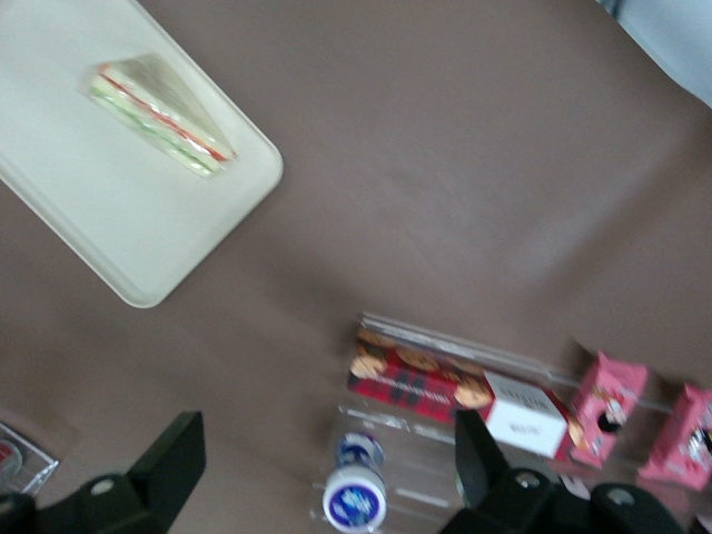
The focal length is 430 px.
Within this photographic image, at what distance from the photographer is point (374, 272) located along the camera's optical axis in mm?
519

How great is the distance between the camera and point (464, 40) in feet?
1.590

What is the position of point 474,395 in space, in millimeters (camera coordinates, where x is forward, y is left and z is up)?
(416, -110, -124)

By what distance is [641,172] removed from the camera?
494 mm

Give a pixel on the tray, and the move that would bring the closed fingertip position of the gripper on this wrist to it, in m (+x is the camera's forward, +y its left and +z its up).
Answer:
(101, 213), offset (0.365, 0.307, 0.120)

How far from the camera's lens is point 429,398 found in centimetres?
41.8

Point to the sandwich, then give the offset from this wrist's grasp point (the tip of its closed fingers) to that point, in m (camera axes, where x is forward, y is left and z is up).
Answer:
(161, 115), offset (0.308, 0.207, 0.219)

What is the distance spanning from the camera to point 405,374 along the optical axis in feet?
1.362

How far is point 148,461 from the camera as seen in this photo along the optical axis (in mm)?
108

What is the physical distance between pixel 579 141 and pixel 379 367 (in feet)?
1.135

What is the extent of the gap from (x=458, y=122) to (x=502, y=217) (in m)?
0.121

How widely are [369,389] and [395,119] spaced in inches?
11.96

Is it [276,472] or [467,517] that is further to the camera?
[276,472]

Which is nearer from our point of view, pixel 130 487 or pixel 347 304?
pixel 130 487

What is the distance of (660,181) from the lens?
0.495m

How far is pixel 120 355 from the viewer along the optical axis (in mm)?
543

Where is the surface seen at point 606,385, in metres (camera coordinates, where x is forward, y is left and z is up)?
(0.458, -0.265, -0.127)

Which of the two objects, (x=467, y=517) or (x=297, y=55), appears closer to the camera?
(x=467, y=517)

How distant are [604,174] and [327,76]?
13.46 inches
